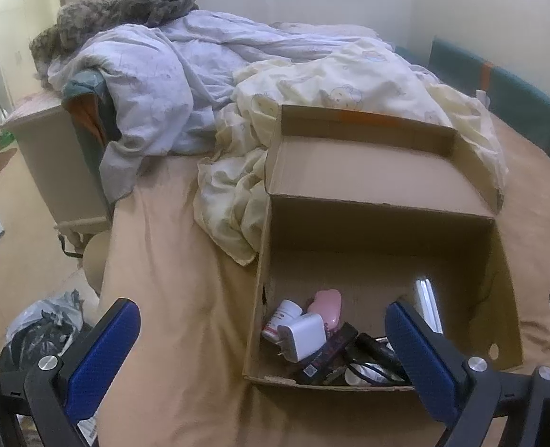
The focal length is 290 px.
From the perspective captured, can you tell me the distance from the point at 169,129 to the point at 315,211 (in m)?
0.333

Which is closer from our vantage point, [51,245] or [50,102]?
[50,102]

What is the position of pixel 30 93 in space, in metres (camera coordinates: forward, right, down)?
(0.675, -0.854, -0.449)

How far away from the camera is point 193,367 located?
28.0 cm

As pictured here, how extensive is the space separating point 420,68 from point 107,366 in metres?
1.013

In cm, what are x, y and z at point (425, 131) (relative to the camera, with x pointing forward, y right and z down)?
(40.3, 24.0, -14.3)

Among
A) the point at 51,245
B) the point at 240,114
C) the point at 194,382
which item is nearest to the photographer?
the point at 194,382

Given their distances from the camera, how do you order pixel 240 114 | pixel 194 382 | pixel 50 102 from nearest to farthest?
1. pixel 194 382
2. pixel 240 114
3. pixel 50 102

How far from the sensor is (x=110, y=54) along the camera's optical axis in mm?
396

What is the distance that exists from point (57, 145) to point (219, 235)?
629 mm

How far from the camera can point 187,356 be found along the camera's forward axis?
287 mm

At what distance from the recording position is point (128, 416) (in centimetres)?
22.8

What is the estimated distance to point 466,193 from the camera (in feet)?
1.047

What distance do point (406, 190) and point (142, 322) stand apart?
13.77 inches

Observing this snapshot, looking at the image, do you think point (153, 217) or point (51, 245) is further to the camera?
point (51, 245)

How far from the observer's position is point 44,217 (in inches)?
41.62

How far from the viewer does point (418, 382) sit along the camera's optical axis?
0.076 m

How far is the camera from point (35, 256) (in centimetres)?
89.5

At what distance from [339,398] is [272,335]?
10.2 centimetres

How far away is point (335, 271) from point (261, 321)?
11.8 cm

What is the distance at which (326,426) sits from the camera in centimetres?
24.0

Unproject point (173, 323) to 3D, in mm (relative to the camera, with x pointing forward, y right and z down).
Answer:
(317, -119, 119)

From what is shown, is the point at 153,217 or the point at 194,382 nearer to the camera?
the point at 194,382
